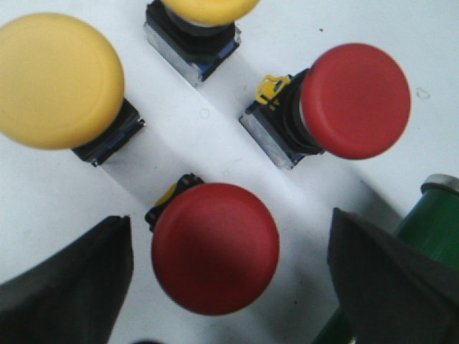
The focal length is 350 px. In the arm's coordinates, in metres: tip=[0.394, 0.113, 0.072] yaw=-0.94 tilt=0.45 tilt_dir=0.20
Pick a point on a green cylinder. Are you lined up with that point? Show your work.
Green cylinder: pixel (430, 229)
Going straight down, the gripper lands at: (228, 257)
Offset right in the picture ≈ 0.073 m
Offset up in the picture ≈ 0.010 m
Picture right, in the arm's axes = (cos(yaw), sin(yaw)) = (cos(-0.94), sin(-0.94)) = (0.590, -0.808)
Picture up, in the arm's axes = (-sin(yaw), cos(yaw)) = (0.808, 0.590)
Move = offset right × picture right + offset up × picture up = 0.073 × (0.590, -0.808) + 0.010 × (0.808, 0.590) = (0.051, -0.053) m
Goal = tip + move = (0.394, 0.113) + (0.051, -0.053) = (0.445, 0.060) m
Length of the move = √(0.051² + (-0.053)²) = 0.074 m
Lined up (within 0.02 m)? 0.074 ≥ 0.02, so no
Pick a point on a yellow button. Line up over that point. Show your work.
Yellow button: pixel (58, 81)
Going straight down, the gripper lands at: (228, 257)
Offset right in the picture ≈ -0.052 m
Offset up in the picture ≈ 0.051 m
Picture right, in the arm's axes = (cos(yaw), sin(yaw)) = (cos(-0.94), sin(-0.94)) = (0.590, -0.808)
Picture up, in the arm's axes = (-sin(yaw), cos(yaw)) = (0.808, 0.590)
Move = offset right × picture right + offset up × picture up = -0.052 × (0.590, -0.808) + 0.051 × (0.808, 0.590) = (0.011, 0.072) m
Goal = tip + move = (0.394, 0.113) + (0.011, 0.072) = (0.405, 0.185) m
Length of the move = √(0.011² + 0.072²) = 0.073 m
Lined up already (within 0.02 m)? 0.073 ≥ 0.02, so no
